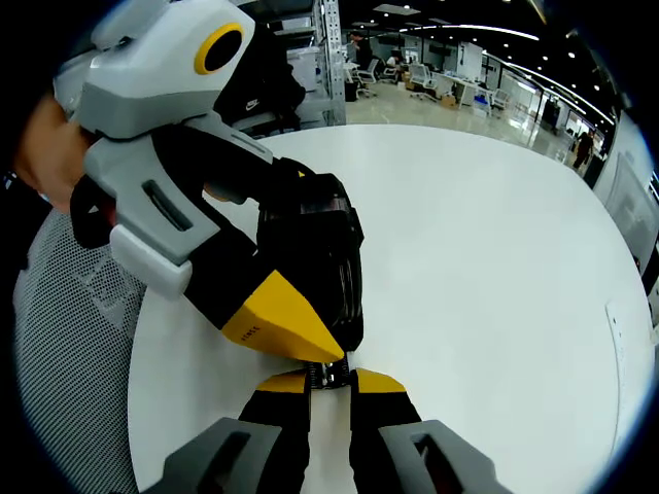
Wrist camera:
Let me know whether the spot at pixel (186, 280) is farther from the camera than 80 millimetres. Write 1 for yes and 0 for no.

0

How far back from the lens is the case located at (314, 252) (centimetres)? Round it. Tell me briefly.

The case located at (314, 252) sits 9 centimetres from the camera.

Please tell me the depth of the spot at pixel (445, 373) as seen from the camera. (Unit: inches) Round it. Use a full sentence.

Along the camera's viewing axis, the spot at pixel (445, 373) is 4 inches out.

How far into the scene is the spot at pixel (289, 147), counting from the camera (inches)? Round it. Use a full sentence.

The estimated depth of the spot at pixel (289, 147) from the camera is 13 inches.

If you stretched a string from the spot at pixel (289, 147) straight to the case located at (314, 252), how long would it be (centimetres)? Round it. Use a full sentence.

The 3D distance between the spot at pixel (289, 147) and the case located at (314, 252) comes to 31 centimetres.

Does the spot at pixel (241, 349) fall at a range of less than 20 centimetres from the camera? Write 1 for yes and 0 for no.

1

